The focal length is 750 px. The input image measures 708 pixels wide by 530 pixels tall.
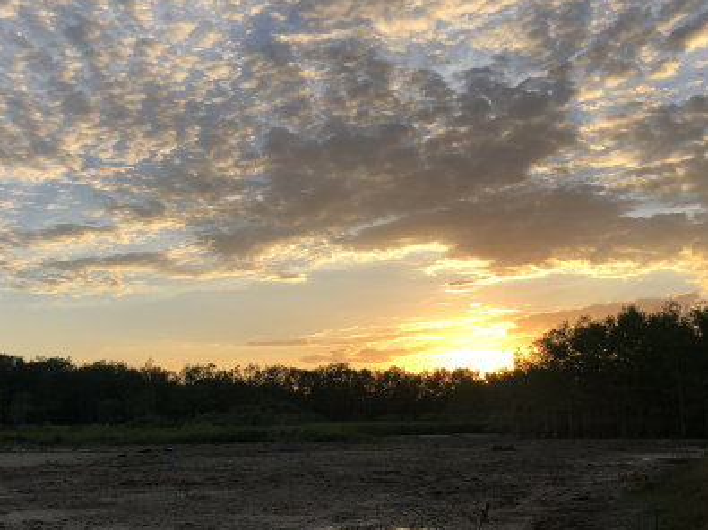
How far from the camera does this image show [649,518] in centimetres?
2512

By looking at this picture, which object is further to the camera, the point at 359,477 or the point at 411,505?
the point at 359,477

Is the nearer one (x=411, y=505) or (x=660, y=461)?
(x=411, y=505)

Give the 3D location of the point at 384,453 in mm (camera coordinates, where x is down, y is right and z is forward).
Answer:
(18204, 2891, 71256)

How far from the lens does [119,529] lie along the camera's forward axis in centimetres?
2478

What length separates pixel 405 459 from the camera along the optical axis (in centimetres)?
6268

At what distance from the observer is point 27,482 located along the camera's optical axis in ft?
138

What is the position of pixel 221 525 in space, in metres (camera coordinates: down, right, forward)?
(9.08, -4.61, 25.59)

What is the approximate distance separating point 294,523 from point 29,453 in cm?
5622

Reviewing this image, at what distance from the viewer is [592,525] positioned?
80.2 ft

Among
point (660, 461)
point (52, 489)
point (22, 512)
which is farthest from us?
point (660, 461)

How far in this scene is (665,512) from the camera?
84.8ft

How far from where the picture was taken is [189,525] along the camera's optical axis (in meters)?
25.6

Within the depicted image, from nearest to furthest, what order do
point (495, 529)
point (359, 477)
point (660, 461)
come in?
point (495, 529), point (359, 477), point (660, 461)

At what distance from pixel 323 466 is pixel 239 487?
52.9 feet

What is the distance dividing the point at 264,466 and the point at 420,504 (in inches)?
955

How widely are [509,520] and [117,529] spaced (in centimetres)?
1370

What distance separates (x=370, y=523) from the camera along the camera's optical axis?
2608 centimetres

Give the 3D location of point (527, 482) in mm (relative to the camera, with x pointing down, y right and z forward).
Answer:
(12143, 9636, 41476)

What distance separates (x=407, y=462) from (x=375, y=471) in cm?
972

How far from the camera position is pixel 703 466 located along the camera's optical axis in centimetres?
4177

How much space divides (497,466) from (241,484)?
21.9 m

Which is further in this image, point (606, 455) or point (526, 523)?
point (606, 455)
